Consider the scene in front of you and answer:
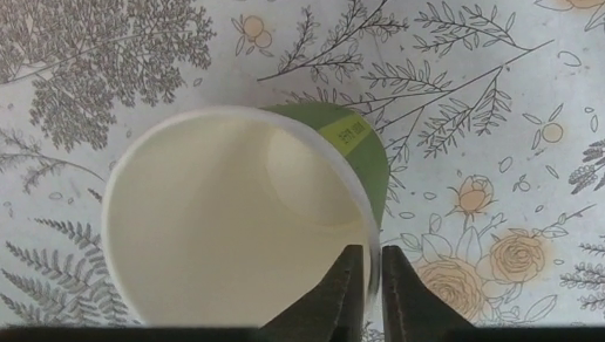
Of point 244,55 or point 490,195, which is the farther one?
point 244,55

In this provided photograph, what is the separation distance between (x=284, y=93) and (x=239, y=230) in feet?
0.255

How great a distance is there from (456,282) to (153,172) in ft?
0.528

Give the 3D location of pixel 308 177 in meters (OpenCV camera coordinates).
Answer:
(0.004, 0.003, 0.231)

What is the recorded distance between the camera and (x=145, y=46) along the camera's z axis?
0.270m

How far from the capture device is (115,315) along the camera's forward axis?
32.1 centimetres

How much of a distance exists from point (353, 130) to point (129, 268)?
0.333 feet

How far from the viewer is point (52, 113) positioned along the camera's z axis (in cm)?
29.6

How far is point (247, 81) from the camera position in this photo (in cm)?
25.7

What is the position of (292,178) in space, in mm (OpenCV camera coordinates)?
(-3, 4, 233)

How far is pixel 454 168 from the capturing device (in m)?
0.237

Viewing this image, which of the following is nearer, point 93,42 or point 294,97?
point 294,97

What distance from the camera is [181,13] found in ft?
0.851

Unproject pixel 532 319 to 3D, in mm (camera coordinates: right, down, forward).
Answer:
(119, 77, 243)

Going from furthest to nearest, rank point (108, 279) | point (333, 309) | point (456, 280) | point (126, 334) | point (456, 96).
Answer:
point (108, 279) → point (456, 280) → point (456, 96) → point (333, 309) → point (126, 334)

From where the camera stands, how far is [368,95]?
24.1cm

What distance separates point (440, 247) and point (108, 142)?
0.186m

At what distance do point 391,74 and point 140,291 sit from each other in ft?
0.464

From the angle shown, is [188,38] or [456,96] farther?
[188,38]

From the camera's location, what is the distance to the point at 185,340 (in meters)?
0.035

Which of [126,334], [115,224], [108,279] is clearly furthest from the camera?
[108,279]

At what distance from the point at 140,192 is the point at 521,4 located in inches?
6.75

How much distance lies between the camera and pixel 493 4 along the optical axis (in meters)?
0.214
